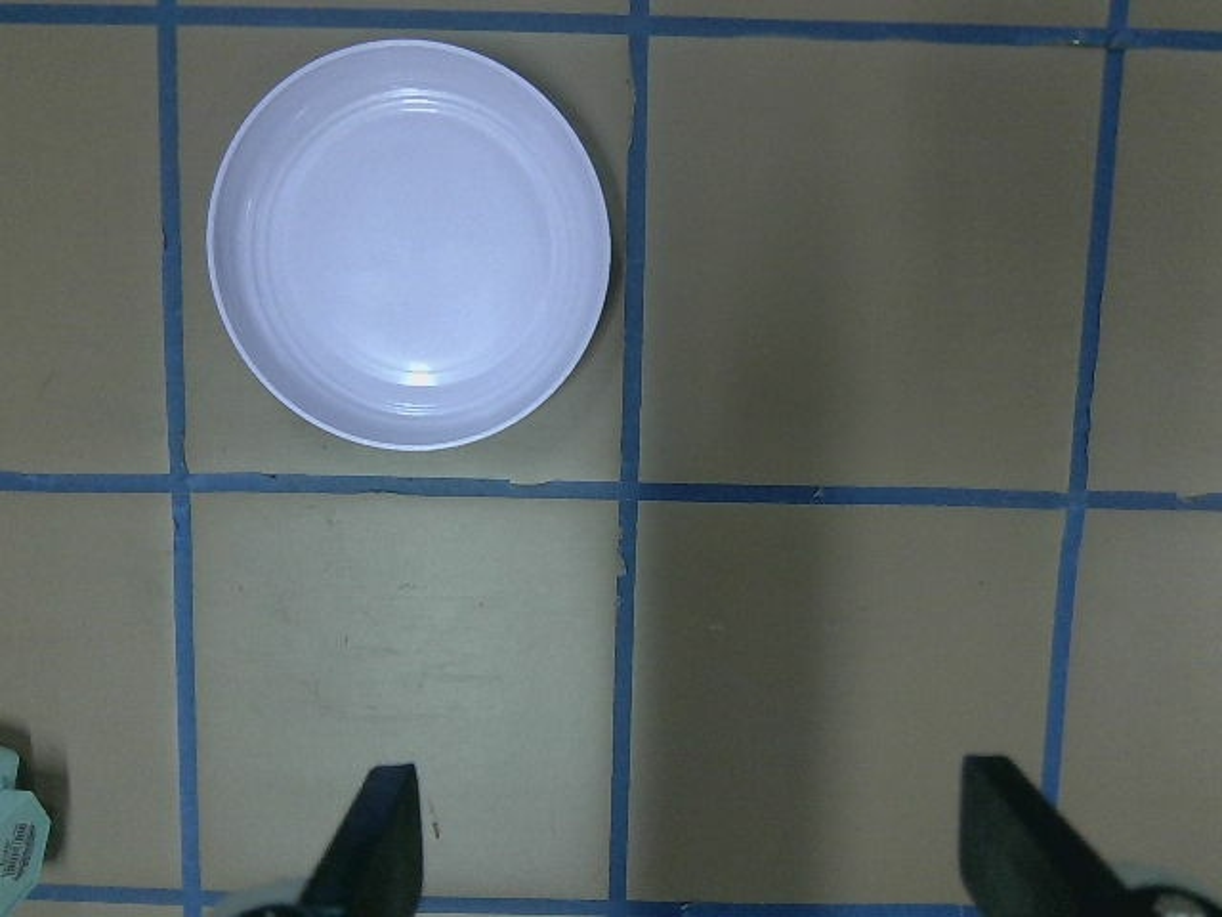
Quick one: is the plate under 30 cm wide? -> Yes
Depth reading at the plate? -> 46.2 cm
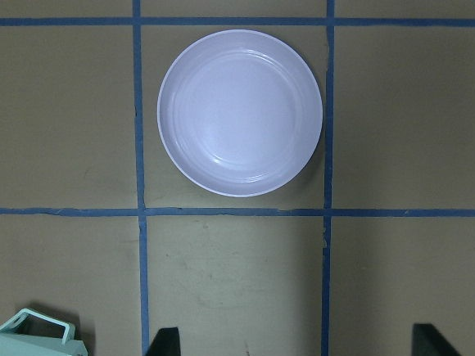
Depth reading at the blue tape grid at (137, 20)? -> 47.7 cm
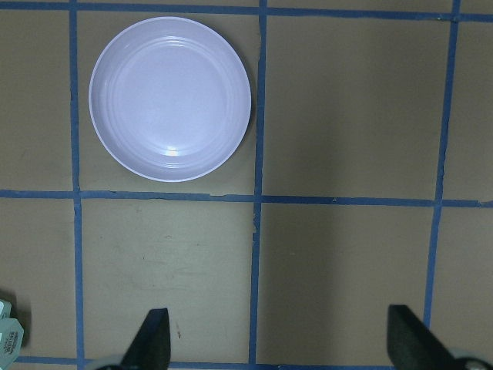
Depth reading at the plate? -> 46.3 cm
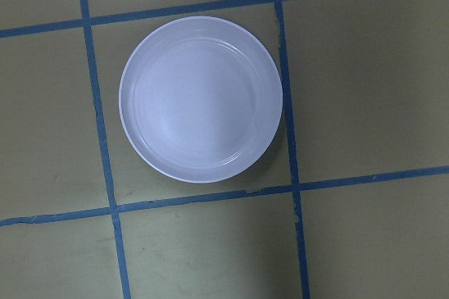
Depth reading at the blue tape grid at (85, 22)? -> 48.2 cm
